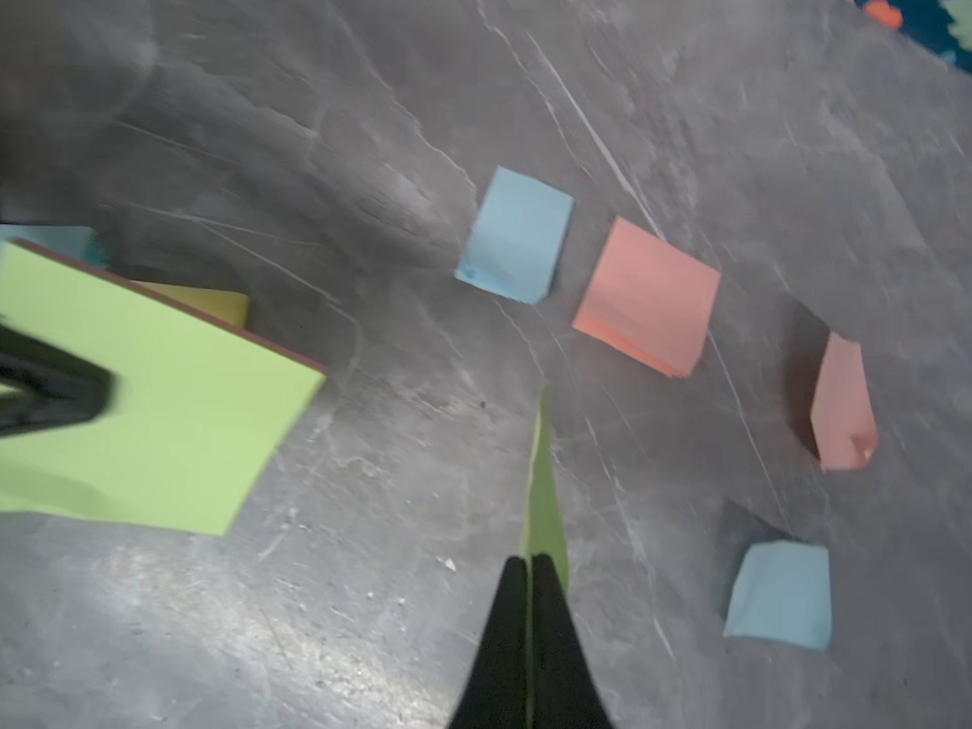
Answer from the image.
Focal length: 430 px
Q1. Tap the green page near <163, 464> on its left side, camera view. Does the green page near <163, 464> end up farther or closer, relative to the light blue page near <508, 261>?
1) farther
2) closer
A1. 2) closer

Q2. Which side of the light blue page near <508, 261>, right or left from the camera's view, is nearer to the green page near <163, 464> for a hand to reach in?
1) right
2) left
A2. 2) left

